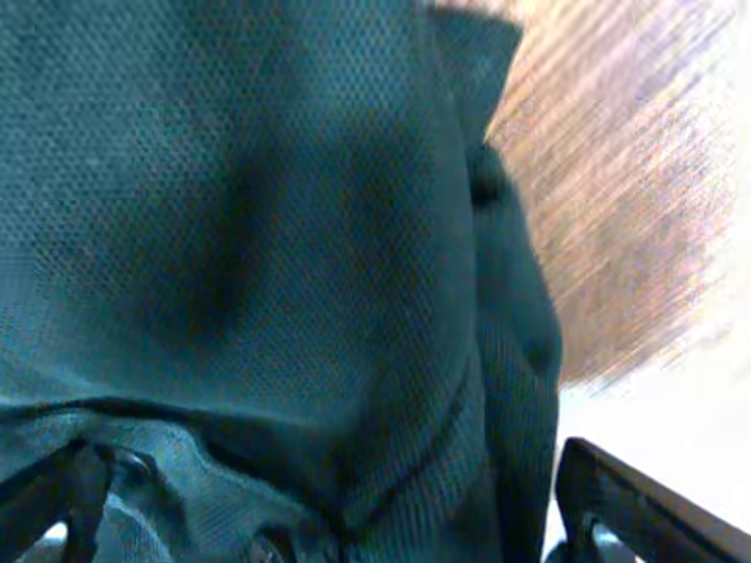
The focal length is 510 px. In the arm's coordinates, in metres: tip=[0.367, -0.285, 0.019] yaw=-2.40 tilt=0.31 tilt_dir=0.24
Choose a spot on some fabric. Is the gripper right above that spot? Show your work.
Fabric: pixel (183, 255)
Going straight down, the gripper lands at: (332, 459)
Error right in the picture ≈ -0.021 m
Error up in the picture ≈ 0.041 m
Picture right, in the arm's axes = (cos(yaw), sin(yaw)) = (cos(-2.40), sin(-2.40)) = (-0.737, -0.675)
Picture up, in the arm's axes = (-sin(yaw), cos(yaw)) = (0.675, -0.737)
Move = error right × picture right + error up × picture up = -0.021 × (-0.737, -0.675) + 0.041 × (0.675, -0.737) = (0.043, -0.016) m
New position = tip + move = (0.367, -0.285) + (0.043, -0.016) = (0.410, -0.301) m
Distance to move = √(0.043² + (-0.016)²) = 0.046 m
Lined up (within 0.02 m)? 0.046 ≥ 0.02, so no
